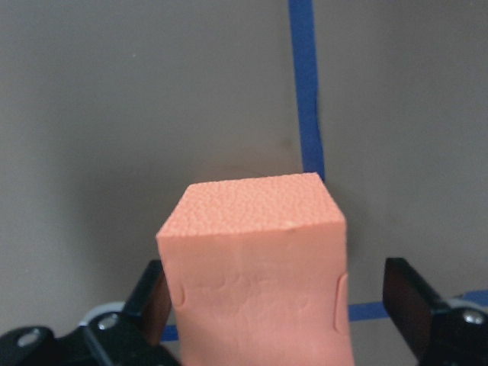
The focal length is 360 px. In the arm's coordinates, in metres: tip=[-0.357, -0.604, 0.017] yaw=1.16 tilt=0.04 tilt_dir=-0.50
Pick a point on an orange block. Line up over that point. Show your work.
Orange block: pixel (253, 248)
Where the gripper would land: (275, 268)
Error right in the picture ~ -0.009 m
Error up in the picture ~ 0.028 m
Picture right, in the arm's axes = (cos(yaw), sin(yaw)) = (cos(1.16), sin(1.16)) = (0.399, 0.917)
Picture up, in the arm's axes = (-sin(yaw), cos(yaw)) = (-0.917, 0.399)
Move = error right * picture right + error up * picture up = -0.009 * (0.399, 0.917) + 0.028 * (-0.917, 0.399) = (-0.029, 0.003) m
Goal = tip + move = (-0.357, -0.604) + (-0.029, 0.003) = (-0.386, -0.601) m
Distance to move = sqrt((-0.029)**2 + 0.003**2) = 0.029 m
Lined up before moving (within 0.02 m)? 0.029 >= 0.02, so no
